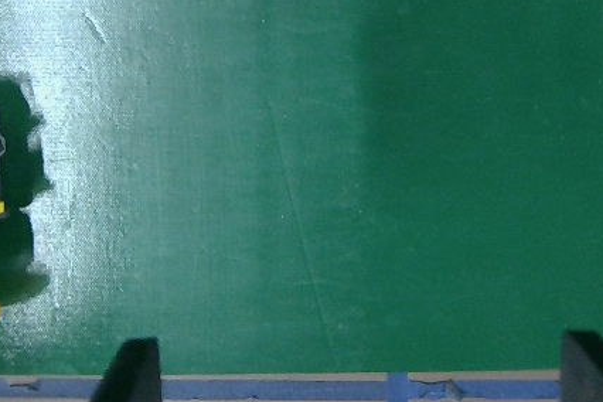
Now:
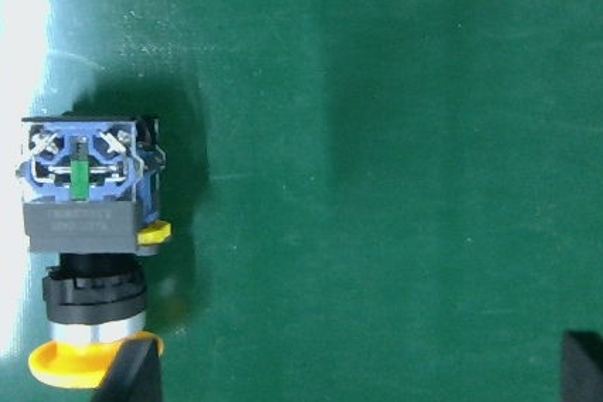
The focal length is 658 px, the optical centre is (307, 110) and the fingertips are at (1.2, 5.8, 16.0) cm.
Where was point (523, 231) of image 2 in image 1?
[535, 211]
